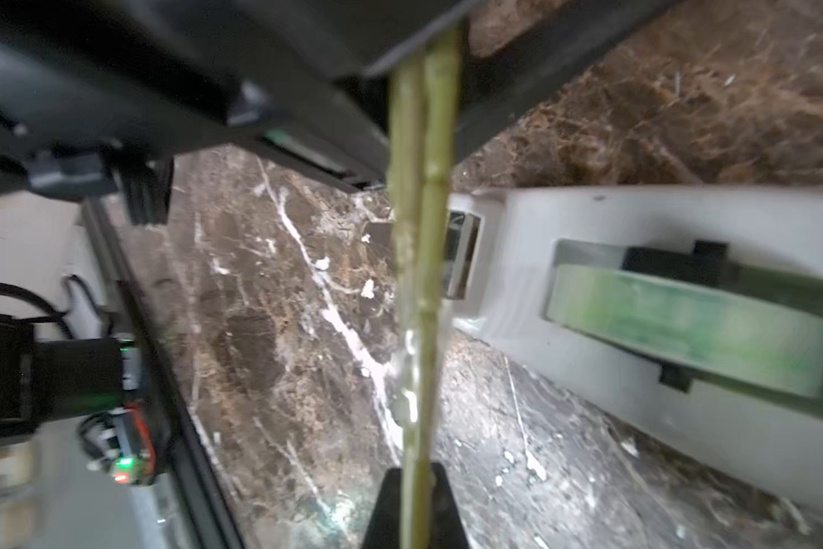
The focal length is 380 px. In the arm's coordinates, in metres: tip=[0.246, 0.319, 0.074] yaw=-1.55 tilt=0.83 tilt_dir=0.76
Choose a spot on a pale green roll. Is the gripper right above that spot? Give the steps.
Pale green roll: pixel (768, 345)
Spot straight below the gripper: (513, 428)
Offset right in the picture ≈ 0.070 m
Offset up in the picture ≈ 0.036 m
Picture right, in the arm's axes = (cos(yaw), sin(yaw)) = (cos(-1.55), sin(-1.55)) = (0.021, -1.000)
Picture up, in the arm's axes = (-sin(yaw), cos(yaw)) = (1.000, 0.021)
Move = offset right · picture right + offset up · picture up = 0.070 · (0.021, -1.000) + 0.036 · (1.000, 0.021) = (0.037, -0.069) m
New position = tip + move = (0.246, 0.319) + (0.037, -0.069) = (0.283, 0.250) m
Distance to move = √(0.037² + (-0.069)²) = 0.078 m
Lined up (within 0.02 m)? 0.078 ≥ 0.02, so no
